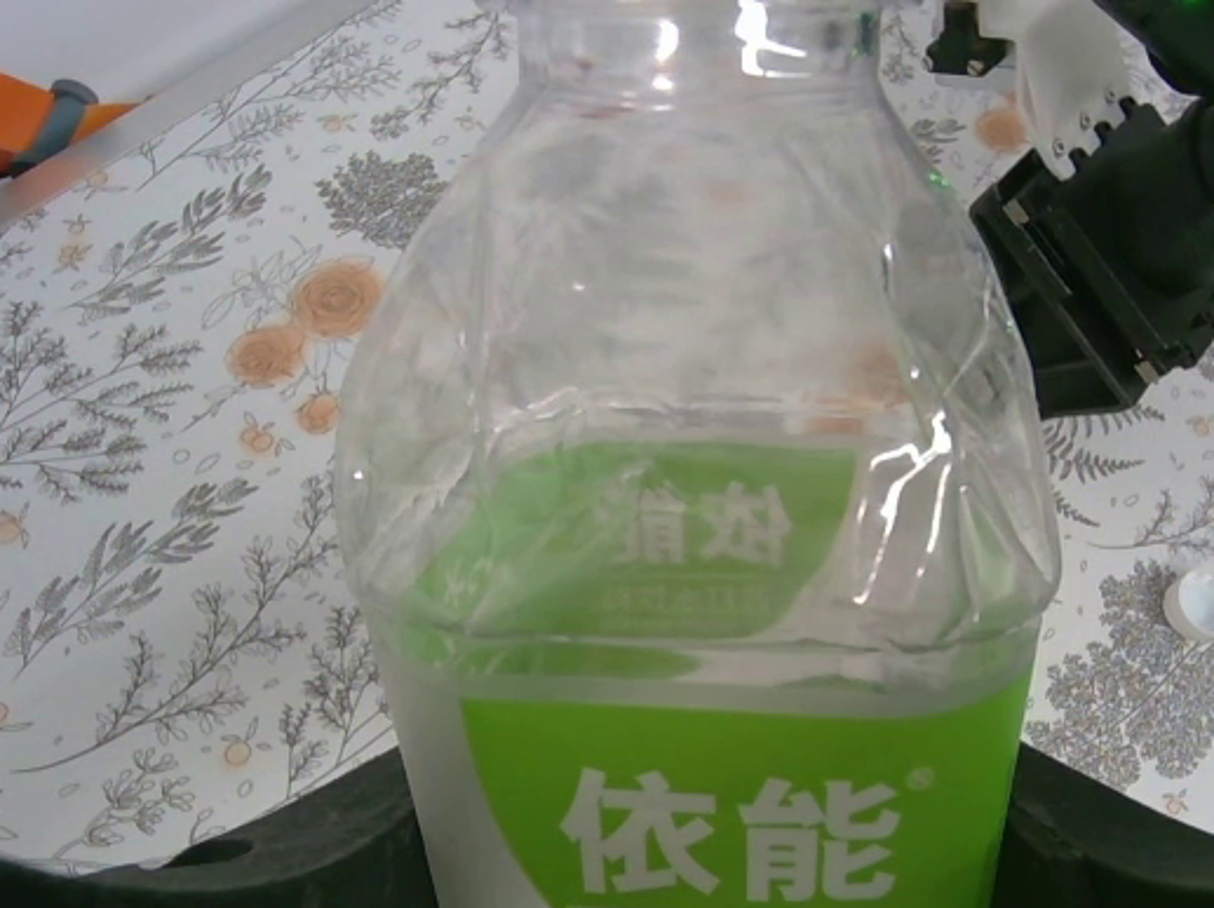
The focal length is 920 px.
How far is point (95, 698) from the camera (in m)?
0.347
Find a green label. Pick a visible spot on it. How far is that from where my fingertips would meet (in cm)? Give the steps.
Where the fingertips would meet: pixel (724, 681), depth ≈ 14.9 cm
Green label: pixel (780, 873), depth ≈ 7.2 cm
Ahead = object depth - fingertip depth = 7.2 - 14.9 = -7.7 cm
Right of the fingertips ≈ 0.4 cm
Down from the fingertips ≈ 0.6 cm
Total distance = √(ahead² + right² + down²) = √((-7.7)² + 0.4² + 0.6²) = 7.7 cm
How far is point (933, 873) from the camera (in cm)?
7.6
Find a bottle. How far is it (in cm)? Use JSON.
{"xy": [707, 869], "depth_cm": 7.2}
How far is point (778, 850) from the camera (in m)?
0.072
